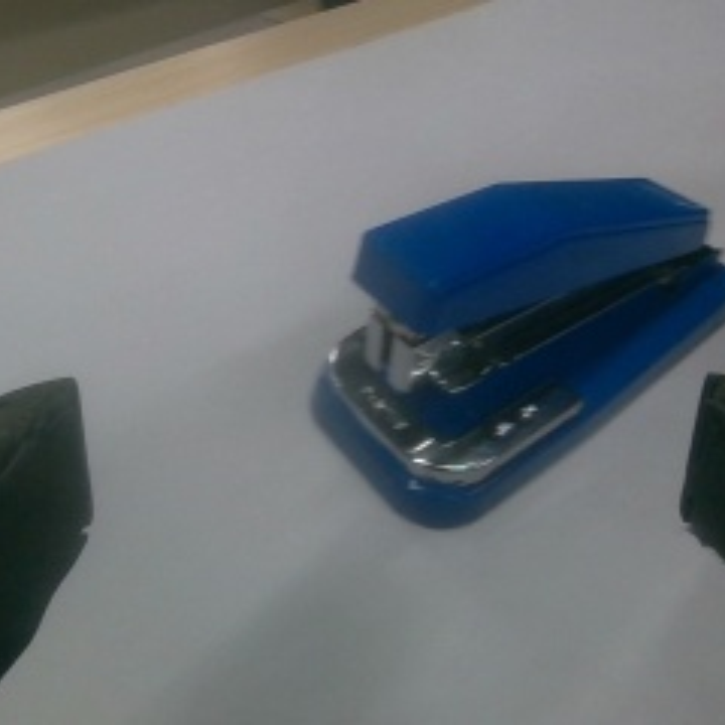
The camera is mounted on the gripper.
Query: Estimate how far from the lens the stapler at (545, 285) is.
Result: around 14.7 centimeters
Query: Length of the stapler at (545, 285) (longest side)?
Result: around 11.5 centimeters
